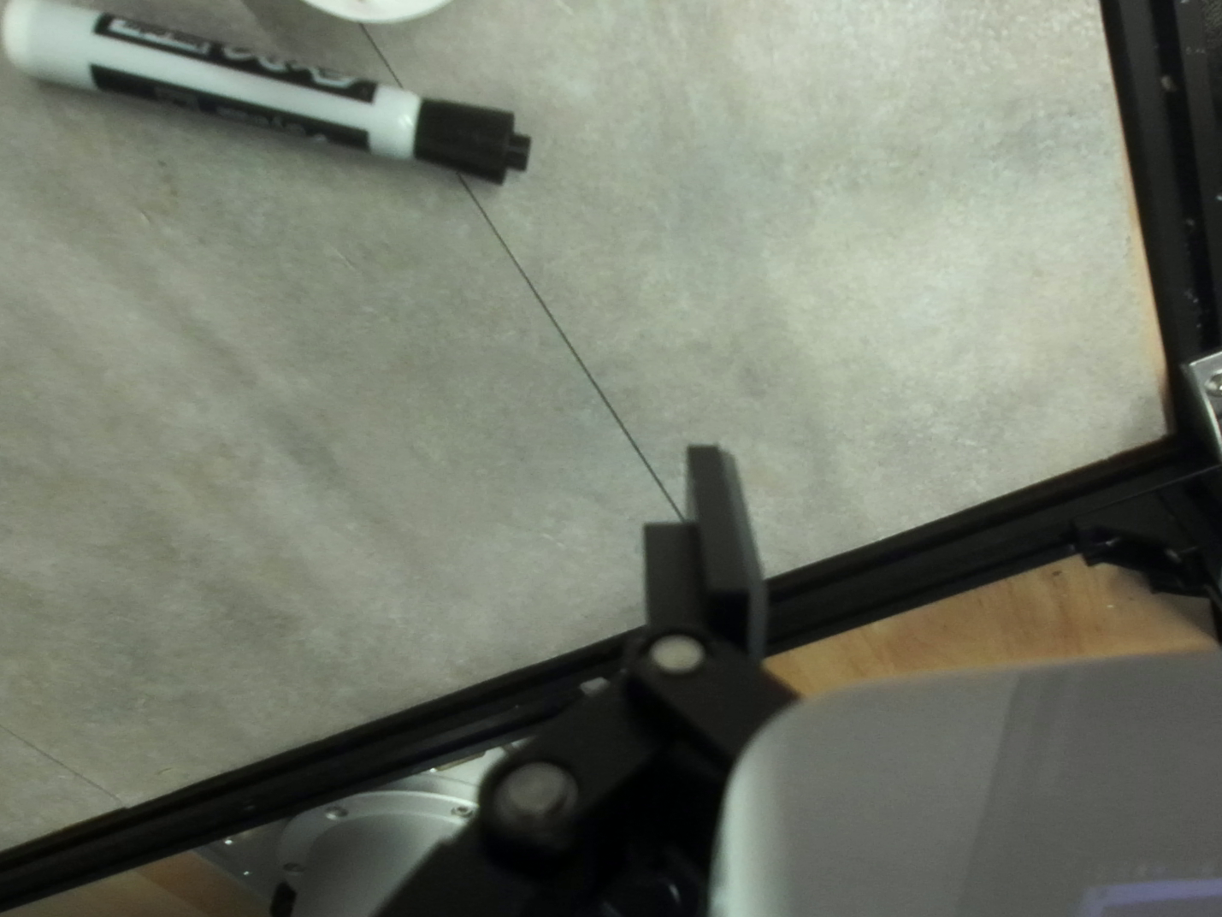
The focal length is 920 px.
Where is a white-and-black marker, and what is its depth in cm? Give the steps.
Position in the image: (75, 45)
Edges: (256, 125), (273, 58)
Size in pixels = √((273 - 256)² + (125 - 58)²) = 69 px
Actual size ≈ 1.5 cm
Distance = focal length × actual size / size in pixels = 920 × 1.5 / 69 = 20.0 cm
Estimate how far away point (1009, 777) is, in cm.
7.2
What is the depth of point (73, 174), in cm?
23.0
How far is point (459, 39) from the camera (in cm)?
22.1
